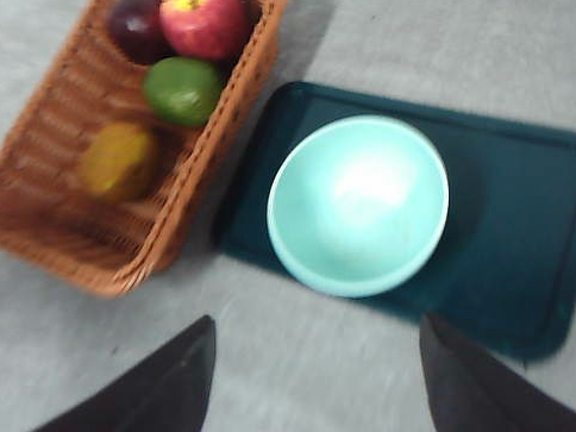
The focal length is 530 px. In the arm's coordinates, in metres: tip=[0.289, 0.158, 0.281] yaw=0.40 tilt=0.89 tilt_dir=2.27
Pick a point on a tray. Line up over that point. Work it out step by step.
Tray: at (502, 273)
Going straight down, the gripper lands at: (450, 423)
Error right in the image: about 0.044 m
Error up in the image: about 0.092 m
Image right, in the arm's axes = (cos(yaw), sin(yaw)) = (cos(0.40), sin(0.40)) = (0.921, 0.389)
Image up, in the arm's axes = (-sin(yaw), cos(yaw)) = (-0.389, 0.921)
Move = error right * image right + error up * image up = 0.044 * (0.921, 0.389) + 0.092 * (-0.389, 0.921) = (0.005, 0.102) m
Target = tip + move = (0.289, 0.158) + (0.005, 0.102) = (0.294, 0.260) m
Length of the move = sqrt(0.005^2 + 0.102^2) = 0.102 m
Already lined up (within 0.02 m)? 0.102 >= 0.02, so no
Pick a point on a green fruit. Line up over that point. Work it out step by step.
Green fruit: at (182, 88)
Going straight down, the gripper lands at: (450, 423)
Error right in the image: about -0.175 m
Error up in the image: about 0.243 m
Image right, in the arm's axes = (cos(yaw), sin(yaw)) = (cos(0.40), sin(0.40)) = (0.921, 0.389)
Image up, in the arm's axes = (-sin(yaw), cos(yaw)) = (-0.389, 0.921)
Move = error right * image right + error up * image up = -0.175 * (0.921, 0.389) + 0.243 * (-0.389, 0.921) = (-0.256, 0.156) m
Target = tip + move = (0.289, 0.158) + (-0.256, 0.156) = (0.033, 0.314) m
Length of the move = sqrt((-0.256)^2 + 0.156^2) = 0.300 m
Already lined up (within 0.02 m)? 0.300 >= 0.02, so no
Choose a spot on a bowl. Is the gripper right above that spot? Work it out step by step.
Bowl: at (357, 207)
Going straight down, the gripper lands at: (450, 423)
Error right in the image: about -0.051 m
Error up in the image: about 0.149 m
Image right, in the arm's axes = (cos(yaw), sin(yaw)) = (cos(0.40), sin(0.40)) = (0.921, 0.389)
Image up, in the arm's axes = (-sin(yaw), cos(yaw)) = (-0.389, 0.921)
Move = error right * image right + error up * image up = -0.051 * (0.921, 0.389) + 0.149 * (-0.389, 0.921) = (-0.105, 0.117) m
Target = tip + move = (0.289, 0.158) + (-0.105, 0.117) = (0.184, 0.275) m
Length of the move = sqrt((-0.105)^2 + 0.117^2) = 0.157 m
Lined up (within 0.02 m)? 0.157 >= 0.02, so no
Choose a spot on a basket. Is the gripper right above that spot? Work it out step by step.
Basket: at (104, 246)
Going straight down, the gripper lands at: (450, 423)
Error right in the image: about -0.265 m
Error up in the image: about 0.137 m
Image right, in the arm's axes = (cos(yaw), sin(yaw)) = (cos(0.40), sin(0.40)) = (0.921, 0.389)
Image up, in the arm's axes = (-sin(yaw), cos(yaw)) = (-0.389, 0.921)
Move = error right * image right + error up * image up = -0.265 * (0.921, 0.389) + 0.137 * (-0.389, 0.921) = (-0.297, 0.023) m
Target = tip + move = (0.289, 0.158) + (-0.297, 0.023) = (-0.008, 0.181) m
Length of the move = sqrt((-0.297)^2 + 0.023^2) = 0.298 m
Lined up (within 0.02 m)? 0.298 >= 0.02, so no
